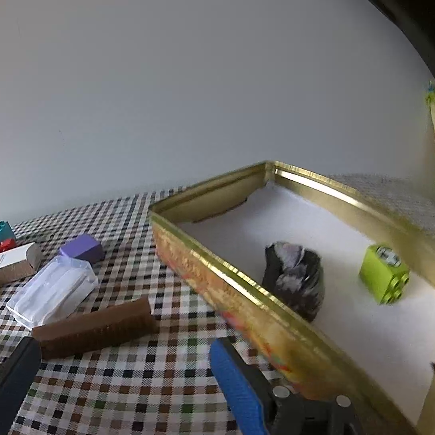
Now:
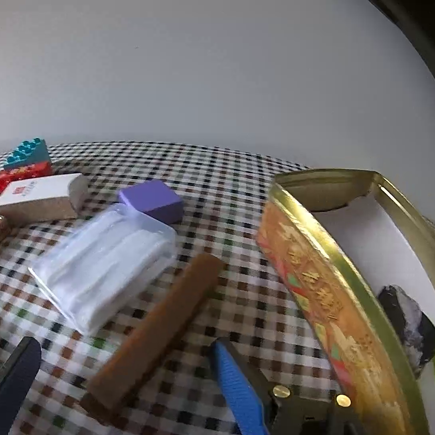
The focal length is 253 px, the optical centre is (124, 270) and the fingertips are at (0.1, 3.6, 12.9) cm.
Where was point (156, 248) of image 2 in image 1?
[80, 276]
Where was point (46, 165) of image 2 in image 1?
[10, 241]
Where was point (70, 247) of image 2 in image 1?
[30, 289]
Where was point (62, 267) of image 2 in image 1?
[26, 301]
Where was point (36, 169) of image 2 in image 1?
[4, 244]
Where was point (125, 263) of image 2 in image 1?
[61, 290]
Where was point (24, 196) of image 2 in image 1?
out of view
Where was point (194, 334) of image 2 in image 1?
[112, 323]
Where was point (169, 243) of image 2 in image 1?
[89, 272]
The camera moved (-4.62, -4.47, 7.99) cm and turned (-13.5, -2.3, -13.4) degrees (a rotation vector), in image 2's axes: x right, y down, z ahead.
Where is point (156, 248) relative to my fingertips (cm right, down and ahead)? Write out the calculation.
Same point in image 1: (80, 276)
Lens distortion: small
Without the rotation = (80, 276) rotated by (13.5, 2.3, 13.4) degrees = (96, 207)
Disparity in x = 96 - 156 = -60 px
Pixels from centre = 96 - 124 = -28 px
Depth = (focal length * move right - pixels from centre * move ahead) / disparity = (253 * (-4.62) - (-28) * 7.99) / (-60) = (-1168.86 - (-223.72)) / (-60) = -945.14 / (-60) = 15.8 cm
Right of the camera = (x - centre x) * depth / focal length = (156 - 124) * 15.8 / 253 = 2.0 cm
Down from the camera = (y - centre y) * depth / focal length = (248 - 270) * 15.8 / 253 = -1.4 cm
Offset = (right, down, depth) - fingertips = (2.0, -1.4, 15.8) - (0.1, 3.6, 12.9) = (1.9, -5.0, 2.9) cm
Between the fingers? no
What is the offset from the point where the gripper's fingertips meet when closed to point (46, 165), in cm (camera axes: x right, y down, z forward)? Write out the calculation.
Same point in image 1: (10, 241)
Lens distortion: too large to triangulate
Depth ~ 24.5 cm
Right of the camera ~ -8.4 cm
Down from the camera ~ -11.2 cm
Offset = (right, down, depth) - fingertips = (-8.4, -11.2, 24.5) - (0.1, 3.6, 12.9) = (-8.5, -14.8, 11.6) cm
Between the fingers? no
